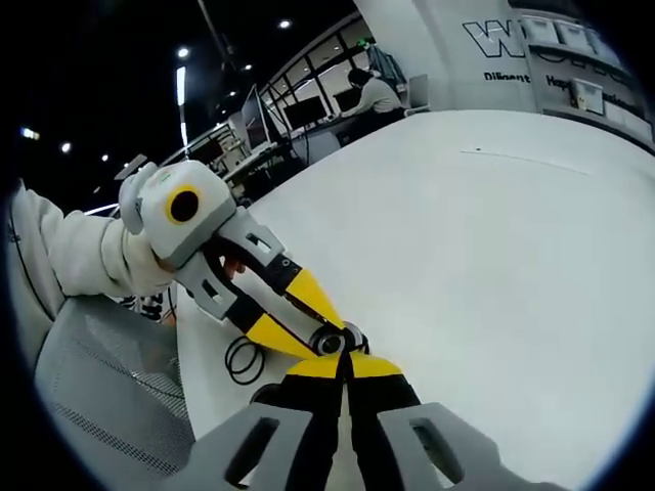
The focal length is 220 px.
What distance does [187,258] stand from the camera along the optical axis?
14.1cm

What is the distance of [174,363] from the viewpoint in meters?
0.204

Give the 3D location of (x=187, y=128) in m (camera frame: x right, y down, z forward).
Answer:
(-3.443, -2.854, 3.523)

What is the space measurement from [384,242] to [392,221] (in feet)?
0.129

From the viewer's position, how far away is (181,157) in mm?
4211

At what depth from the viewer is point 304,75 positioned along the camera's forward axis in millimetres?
3274

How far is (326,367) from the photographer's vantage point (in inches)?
3.31

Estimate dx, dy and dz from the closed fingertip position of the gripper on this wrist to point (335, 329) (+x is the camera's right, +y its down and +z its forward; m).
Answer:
(-0.005, -0.009, 0.015)

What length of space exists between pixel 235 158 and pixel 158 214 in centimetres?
462.4

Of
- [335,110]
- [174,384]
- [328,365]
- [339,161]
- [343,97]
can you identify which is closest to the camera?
[328,365]

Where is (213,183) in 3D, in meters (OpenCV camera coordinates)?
(-0.089, -0.049, 0.134)

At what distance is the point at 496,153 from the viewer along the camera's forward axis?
285 mm

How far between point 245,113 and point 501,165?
960mm

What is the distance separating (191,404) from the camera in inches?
5.62

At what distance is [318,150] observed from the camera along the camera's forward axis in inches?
81.67

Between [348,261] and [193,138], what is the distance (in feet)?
19.950

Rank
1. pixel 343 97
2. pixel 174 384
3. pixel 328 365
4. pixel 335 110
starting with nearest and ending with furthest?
1. pixel 328 365
2. pixel 174 384
3. pixel 343 97
4. pixel 335 110

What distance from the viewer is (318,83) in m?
3.288

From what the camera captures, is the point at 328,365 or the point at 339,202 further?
the point at 339,202

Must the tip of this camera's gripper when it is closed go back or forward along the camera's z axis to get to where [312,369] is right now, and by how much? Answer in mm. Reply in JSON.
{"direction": "back", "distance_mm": 43}

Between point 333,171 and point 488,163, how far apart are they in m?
0.357

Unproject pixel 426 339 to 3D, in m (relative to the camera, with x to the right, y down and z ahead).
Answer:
(0.060, 0.059, 0.130)

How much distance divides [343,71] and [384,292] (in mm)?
4169

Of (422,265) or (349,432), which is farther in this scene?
(422,265)

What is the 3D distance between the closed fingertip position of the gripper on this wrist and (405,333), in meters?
0.047

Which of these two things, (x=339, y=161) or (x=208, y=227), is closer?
(x=208, y=227)

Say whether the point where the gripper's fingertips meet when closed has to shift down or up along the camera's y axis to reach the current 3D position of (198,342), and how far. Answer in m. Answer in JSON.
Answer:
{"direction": "down", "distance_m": 0.052}
